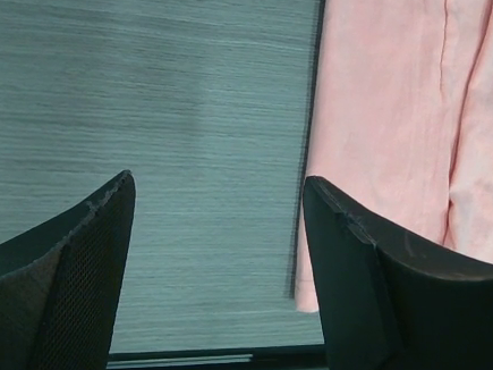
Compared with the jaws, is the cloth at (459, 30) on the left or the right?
right
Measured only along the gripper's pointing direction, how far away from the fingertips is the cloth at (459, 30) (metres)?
0.183
